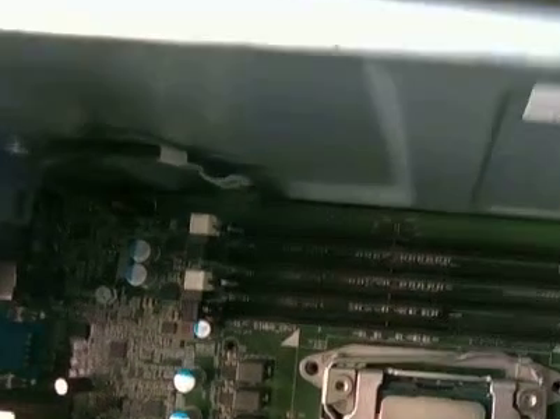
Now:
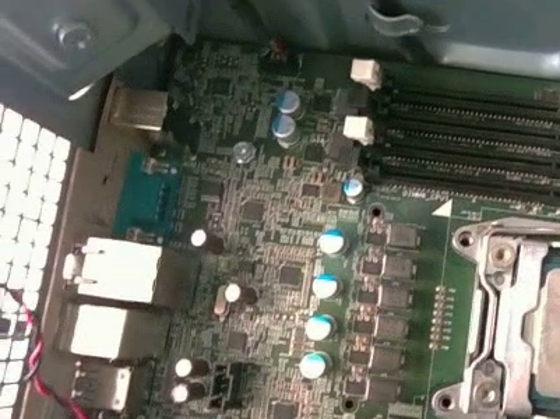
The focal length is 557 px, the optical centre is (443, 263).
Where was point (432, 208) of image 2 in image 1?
[281, 339]
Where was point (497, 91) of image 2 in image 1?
[339, 223]
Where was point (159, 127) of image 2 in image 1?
[10, 296]
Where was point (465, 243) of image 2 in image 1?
[311, 371]
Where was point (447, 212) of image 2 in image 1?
[295, 343]
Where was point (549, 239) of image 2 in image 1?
[385, 367]
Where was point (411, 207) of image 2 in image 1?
[261, 339]
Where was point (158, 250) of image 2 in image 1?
[12, 417]
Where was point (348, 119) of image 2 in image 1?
[188, 273]
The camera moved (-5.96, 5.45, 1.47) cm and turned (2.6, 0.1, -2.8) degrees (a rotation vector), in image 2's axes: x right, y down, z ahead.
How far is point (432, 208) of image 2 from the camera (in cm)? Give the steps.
Same point in image 1: (281, 339)
Lens distortion: small
With the camera's turn undone = (281, 339) rotated by (-2.6, -0.1, 2.8) degrees = (275, 357)
Disparity in x = 275 - 432 = -157 px
Pixels from centre = 275 - 443 = -168 px
Depth = (focal length * move right - pixels from centre * move ahead) / disparity = (557 * (-5.96) - (-168) * 1.47) / (-157) = (-3319.72 - (-246.96)) / (-157) = -3072.76 / (-157) = 19.6 cm
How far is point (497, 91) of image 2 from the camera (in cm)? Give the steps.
Same point in image 1: (339, 223)
Lens distortion: small
With the camera's turn undone = (339, 223) rotated by (-2.6, -0.1, 2.8) degrees = (340, 243)
Disparity in x = 340 - 497 = -157 px
Pixels from centre = 340 - 443 = -103 px
Depth = (focal length * move right - pixels from centre * move ahead) / disparity = (557 * (-5.96) - (-103) * 1.47) / (-157) = (-3319.72 - (-151.41)) / (-157) = -3168.31 / (-157) = 20.2 cm
